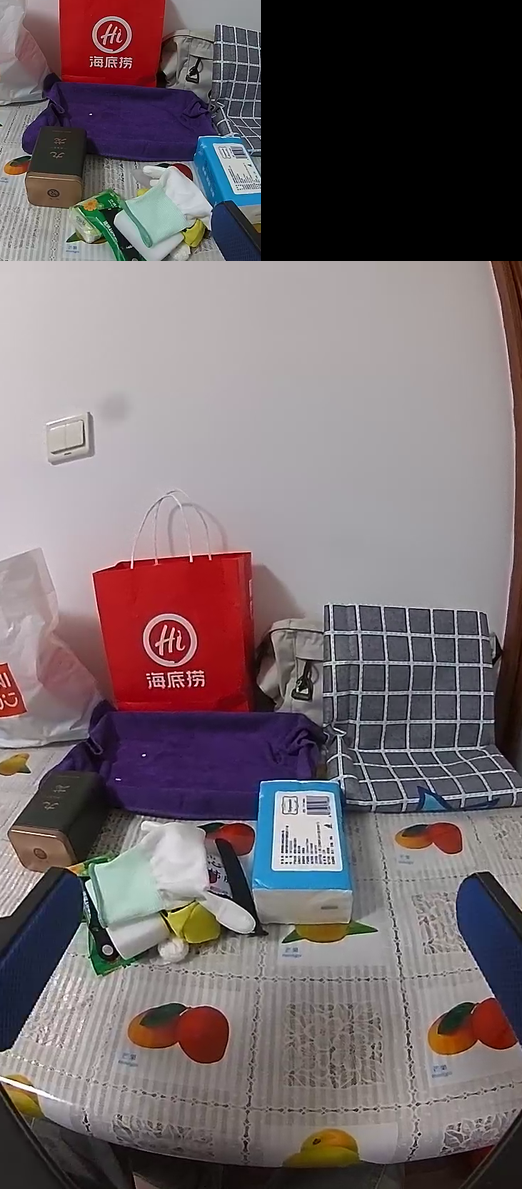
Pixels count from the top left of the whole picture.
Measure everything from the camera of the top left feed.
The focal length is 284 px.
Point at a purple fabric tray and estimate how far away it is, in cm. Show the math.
Pixel: (122, 120)
Edge pixels: (36, 116), (215, 129)
Size in pixels = √((215 - 36)² + (129 - 116)²) = 179 px
Physical size ≈ 35.3 cm
Depth = focal length × physical size / size in pixels = 284 × 35.3 / 179 = 56.0 cm
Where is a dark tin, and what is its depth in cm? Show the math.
Pixel: (57, 171)
Edge pixels: (29, 165), (82, 169)
Size in pixels = √((82 - 29)² + (169 - 165)²) = 53 px
Physical size ≈ 7.7 cm
Depth = focal length × physical size / size in pixels = 284 × 7.7 / 53 = 41.3 cm
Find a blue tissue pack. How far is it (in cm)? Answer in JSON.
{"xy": [232, 175], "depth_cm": 39.2}
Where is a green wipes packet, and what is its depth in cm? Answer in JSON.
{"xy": [87, 214], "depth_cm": 36.4}
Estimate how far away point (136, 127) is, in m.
0.58
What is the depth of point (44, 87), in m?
0.64
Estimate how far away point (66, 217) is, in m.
0.40
